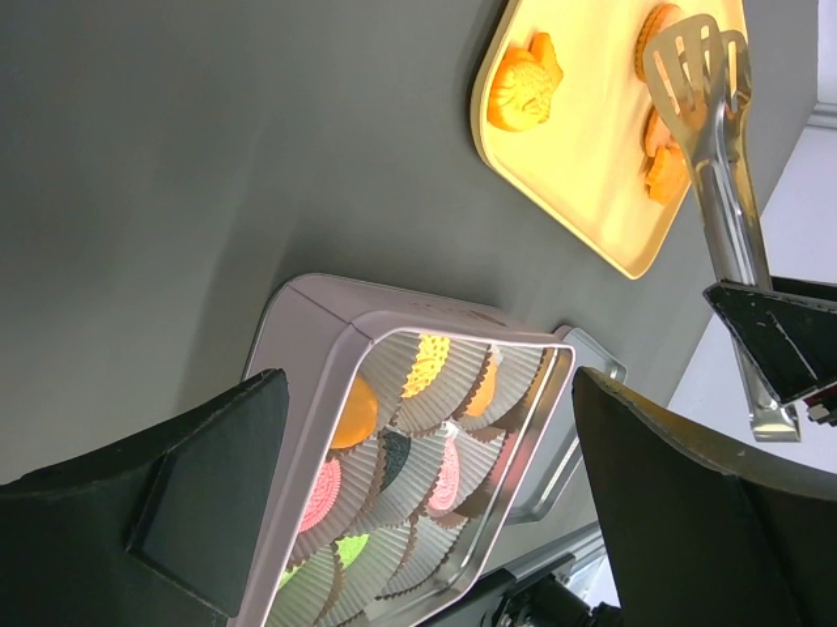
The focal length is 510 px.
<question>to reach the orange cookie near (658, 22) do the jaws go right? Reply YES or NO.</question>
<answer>YES</answer>
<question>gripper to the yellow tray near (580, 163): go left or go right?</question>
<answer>Right, that's it.</answer>
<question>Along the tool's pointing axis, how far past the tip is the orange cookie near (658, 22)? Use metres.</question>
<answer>Around 0.271 m to go.</answer>
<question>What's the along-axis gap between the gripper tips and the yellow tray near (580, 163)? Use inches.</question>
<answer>The yellow tray near (580, 163): 8.3 in.</answer>
